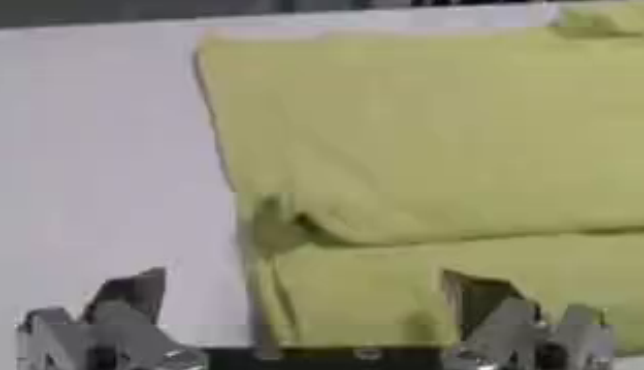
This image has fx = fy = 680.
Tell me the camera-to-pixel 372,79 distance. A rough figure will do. 426 millimetres
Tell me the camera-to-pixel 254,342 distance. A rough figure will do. 236 millimetres
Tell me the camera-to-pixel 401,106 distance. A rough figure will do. 394 millimetres
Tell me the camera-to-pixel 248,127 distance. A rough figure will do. 362 millimetres
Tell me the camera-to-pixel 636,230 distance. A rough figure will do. 308 millimetres
